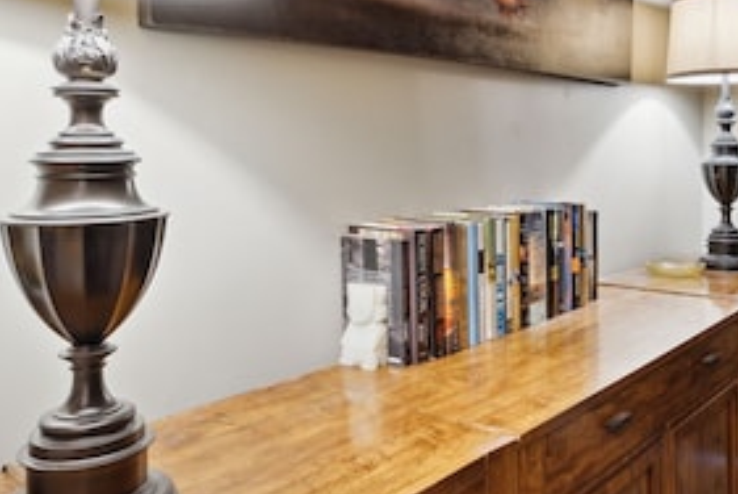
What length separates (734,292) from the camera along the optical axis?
1.85m

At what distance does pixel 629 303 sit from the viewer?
1.78m

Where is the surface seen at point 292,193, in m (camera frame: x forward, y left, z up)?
(1.37, 0.12, 0.10)

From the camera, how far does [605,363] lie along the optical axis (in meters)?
1.32

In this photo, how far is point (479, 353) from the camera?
142 centimetres

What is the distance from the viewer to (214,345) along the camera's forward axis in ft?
4.23

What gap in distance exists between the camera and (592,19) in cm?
196

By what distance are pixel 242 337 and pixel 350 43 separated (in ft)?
1.78

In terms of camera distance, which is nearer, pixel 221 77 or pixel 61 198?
pixel 61 198

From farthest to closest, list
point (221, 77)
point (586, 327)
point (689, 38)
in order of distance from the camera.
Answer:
point (689, 38) → point (586, 327) → point (221, 77)

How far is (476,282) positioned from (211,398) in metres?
0.51

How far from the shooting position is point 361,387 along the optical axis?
4.24 ft

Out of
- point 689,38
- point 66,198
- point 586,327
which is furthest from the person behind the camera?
point 689,38

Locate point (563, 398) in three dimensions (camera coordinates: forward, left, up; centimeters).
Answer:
(116, -30, -23)

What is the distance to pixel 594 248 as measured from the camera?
1.76 metres

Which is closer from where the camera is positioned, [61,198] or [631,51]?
[61,198]

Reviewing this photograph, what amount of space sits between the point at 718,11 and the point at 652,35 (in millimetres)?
347

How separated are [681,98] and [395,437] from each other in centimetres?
201

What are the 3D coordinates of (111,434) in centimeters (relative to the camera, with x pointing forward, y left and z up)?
(85, 25, -18)

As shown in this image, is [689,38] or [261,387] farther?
[689,38]

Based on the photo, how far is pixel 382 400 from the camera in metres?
1.22

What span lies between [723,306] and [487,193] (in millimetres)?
624

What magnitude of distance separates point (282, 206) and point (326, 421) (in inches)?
15.5
